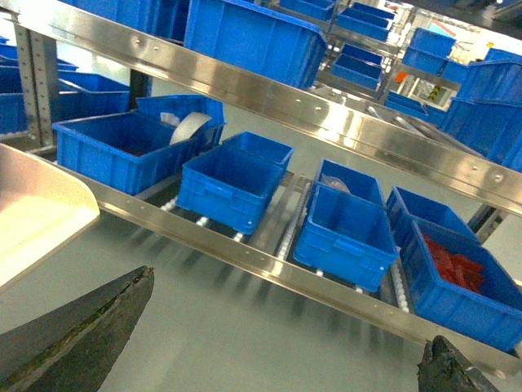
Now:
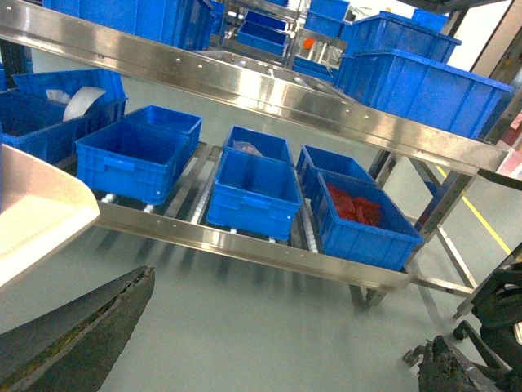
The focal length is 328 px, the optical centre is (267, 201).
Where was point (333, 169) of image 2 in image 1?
[429, 218]
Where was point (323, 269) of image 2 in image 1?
[413, 331]
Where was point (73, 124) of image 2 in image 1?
[180, 146]
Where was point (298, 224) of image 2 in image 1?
[389, 275]
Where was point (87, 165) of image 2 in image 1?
[189, 188]
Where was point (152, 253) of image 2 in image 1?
[231, 279]
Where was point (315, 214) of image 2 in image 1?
[405, 264]
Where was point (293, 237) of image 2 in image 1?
[383, 290]
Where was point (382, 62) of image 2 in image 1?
[520, 116]
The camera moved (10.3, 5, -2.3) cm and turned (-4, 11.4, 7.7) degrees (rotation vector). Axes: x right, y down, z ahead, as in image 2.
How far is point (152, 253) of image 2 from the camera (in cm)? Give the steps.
Same point in image 1: (231, 279)
Lens distortion: small
Corrected for the turn = (231, 279) rotated by (4, -11.4, -7.7) degrees = (174, 266)
Disparity in x = 174 - 152 = 22 px
Pixels from centre = 174 - 267 = -93 px
Depth = (focal length * move right - pixels from centre * move ahead) / disparity = (328 * 10.3 - (-93) * (-2.3)) / 22 = (3378.4 - 213.9) / 22 = 3164.5 / 22 = 143.8 cm
